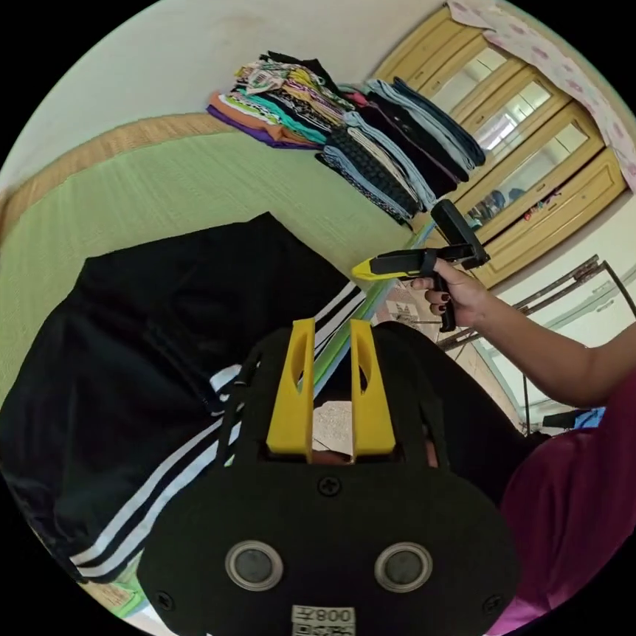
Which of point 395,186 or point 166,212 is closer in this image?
point 166,212

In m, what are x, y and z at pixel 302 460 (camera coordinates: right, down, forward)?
(-0.006, 0.046, 0.059)

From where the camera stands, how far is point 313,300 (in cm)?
37.1

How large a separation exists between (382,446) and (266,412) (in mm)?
43

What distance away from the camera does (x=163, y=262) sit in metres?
0.281

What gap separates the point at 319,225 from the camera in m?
0.514

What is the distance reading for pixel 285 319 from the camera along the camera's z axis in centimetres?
32.8

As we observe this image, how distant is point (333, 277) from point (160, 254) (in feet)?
1.059

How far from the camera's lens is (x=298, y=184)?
1.916 ft

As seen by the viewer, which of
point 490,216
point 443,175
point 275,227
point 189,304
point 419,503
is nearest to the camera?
point 419,503

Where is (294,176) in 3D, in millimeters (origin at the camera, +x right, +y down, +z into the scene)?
(-81, -464, 599)

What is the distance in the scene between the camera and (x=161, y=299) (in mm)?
255

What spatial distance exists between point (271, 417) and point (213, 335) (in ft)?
0.774

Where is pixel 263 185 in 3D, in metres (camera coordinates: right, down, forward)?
(-0.154, -0.368, 0.507)

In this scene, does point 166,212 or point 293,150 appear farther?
point 293,150

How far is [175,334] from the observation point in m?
0.236

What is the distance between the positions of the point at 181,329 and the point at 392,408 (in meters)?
0.277

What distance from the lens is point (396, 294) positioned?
1.610 m

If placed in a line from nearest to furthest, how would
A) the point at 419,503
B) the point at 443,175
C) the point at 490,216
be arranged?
the point at 419,503 < the point at 443,175 < the point at 490,216

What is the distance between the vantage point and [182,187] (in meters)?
0.383

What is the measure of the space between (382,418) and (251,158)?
30.87 inches

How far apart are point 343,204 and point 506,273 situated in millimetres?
1933
